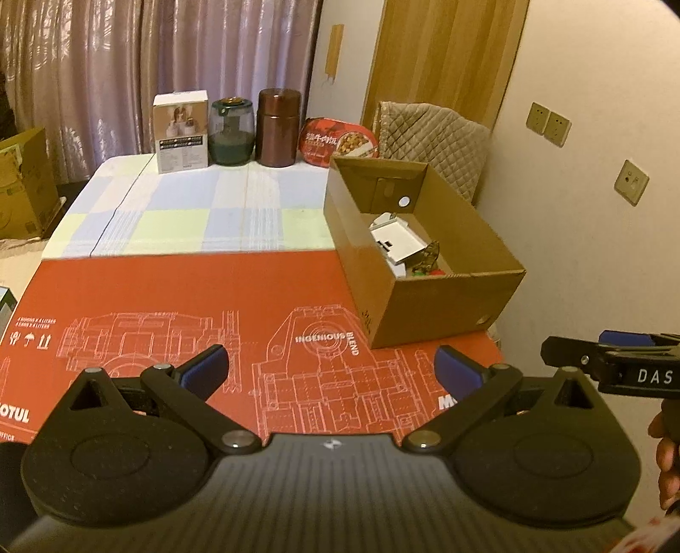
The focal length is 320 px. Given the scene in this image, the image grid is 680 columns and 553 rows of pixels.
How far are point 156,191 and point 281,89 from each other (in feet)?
1.28

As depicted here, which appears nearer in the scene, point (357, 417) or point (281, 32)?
point (357, 417)

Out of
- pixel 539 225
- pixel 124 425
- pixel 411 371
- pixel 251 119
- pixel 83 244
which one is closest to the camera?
pixel 124 425

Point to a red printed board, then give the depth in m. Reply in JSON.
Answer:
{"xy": [170, 298], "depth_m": 0.426}

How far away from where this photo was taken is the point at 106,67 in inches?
40.79

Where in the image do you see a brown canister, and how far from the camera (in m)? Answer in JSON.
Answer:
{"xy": [277, 128], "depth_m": 0.712}

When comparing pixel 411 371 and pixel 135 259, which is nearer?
pixel 411 371

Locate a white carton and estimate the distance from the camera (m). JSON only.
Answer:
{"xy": [182, 126], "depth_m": 0.627}

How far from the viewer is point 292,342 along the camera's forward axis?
16.03 inches

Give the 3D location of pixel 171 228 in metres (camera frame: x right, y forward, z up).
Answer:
(-0.304, 0.542, 0.082)

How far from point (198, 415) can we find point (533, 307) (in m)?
1.05

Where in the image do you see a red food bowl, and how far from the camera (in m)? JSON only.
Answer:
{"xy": [340, 141], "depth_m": 0.766}

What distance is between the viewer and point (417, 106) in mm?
813

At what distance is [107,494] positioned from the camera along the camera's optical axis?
0.04m

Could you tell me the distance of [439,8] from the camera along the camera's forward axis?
2.078ft

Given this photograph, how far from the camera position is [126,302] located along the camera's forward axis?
40.3 cm

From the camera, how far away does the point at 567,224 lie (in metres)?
0.73

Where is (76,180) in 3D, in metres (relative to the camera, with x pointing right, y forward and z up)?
(-1.531, 1.385, 0.543)

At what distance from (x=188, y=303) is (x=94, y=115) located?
61.85 inches

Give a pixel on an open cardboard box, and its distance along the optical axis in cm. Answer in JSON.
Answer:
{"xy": [451, 306], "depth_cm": 39.1}

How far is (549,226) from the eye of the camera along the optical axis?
0.79 meters

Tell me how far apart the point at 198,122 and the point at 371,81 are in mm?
476

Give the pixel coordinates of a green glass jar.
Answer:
(232, 132)
